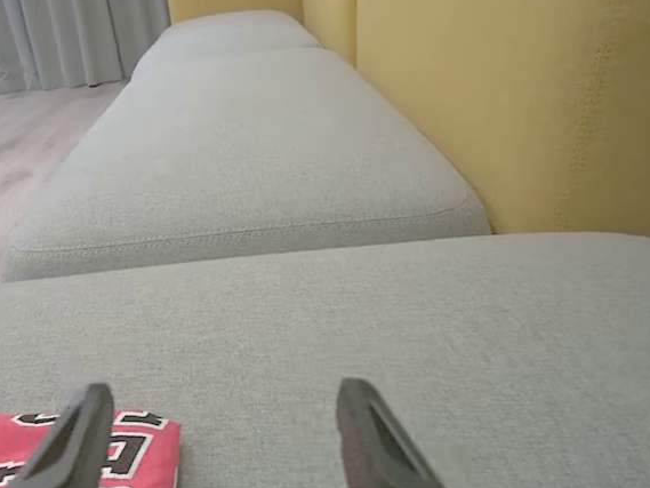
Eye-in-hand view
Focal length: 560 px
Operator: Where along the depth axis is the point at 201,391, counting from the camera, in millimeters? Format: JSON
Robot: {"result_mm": 285}
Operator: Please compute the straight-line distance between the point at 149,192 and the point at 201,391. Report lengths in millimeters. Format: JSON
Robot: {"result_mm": 416}
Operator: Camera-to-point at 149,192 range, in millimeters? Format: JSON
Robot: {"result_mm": 652}
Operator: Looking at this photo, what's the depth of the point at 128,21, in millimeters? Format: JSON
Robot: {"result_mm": 3415}
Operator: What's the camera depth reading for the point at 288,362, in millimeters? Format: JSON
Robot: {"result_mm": 311}
